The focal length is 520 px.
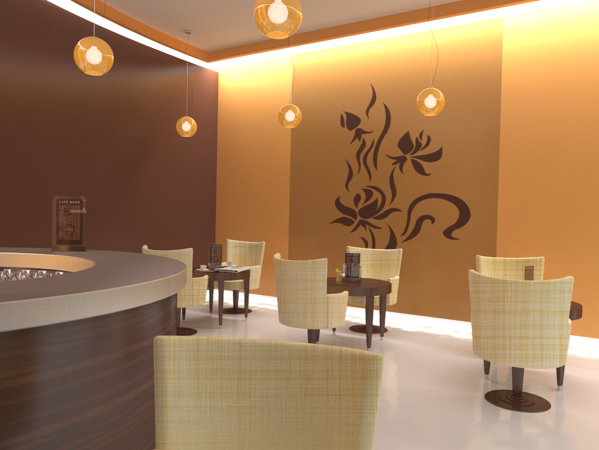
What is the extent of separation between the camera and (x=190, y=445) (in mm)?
1666

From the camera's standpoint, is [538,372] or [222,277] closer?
[538,372]

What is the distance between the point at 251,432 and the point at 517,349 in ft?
8.69

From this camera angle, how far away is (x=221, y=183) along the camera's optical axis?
8.83m

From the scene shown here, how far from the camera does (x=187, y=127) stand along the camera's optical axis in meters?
7.33

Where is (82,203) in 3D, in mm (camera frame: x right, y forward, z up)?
(-1625, 3890, 164)

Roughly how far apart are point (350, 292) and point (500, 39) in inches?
145

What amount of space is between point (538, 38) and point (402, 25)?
1.63 metres

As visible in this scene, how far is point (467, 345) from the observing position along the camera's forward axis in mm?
5781

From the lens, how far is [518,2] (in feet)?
19.2

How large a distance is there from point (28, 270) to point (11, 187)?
2240mm

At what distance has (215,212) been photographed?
889 centimetres

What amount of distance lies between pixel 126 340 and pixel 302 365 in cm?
94

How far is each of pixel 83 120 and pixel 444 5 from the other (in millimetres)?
4680

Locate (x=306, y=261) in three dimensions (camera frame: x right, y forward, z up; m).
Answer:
(0.07, 4.76, -0.33)

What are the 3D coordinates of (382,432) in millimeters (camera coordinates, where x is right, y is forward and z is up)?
(542, 3396, -1357)

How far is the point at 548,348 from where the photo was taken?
3698mm

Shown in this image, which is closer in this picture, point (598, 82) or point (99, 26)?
point (598, 82)

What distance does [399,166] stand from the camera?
7085 mm

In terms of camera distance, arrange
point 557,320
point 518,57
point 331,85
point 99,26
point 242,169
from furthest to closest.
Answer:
point 242,169
point 331,85
point 99,26
point 518,57
point 557,320

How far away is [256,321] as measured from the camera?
6814 mm

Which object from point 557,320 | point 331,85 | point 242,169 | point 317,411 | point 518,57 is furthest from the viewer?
point 242,169

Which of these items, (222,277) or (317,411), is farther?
(222,277)
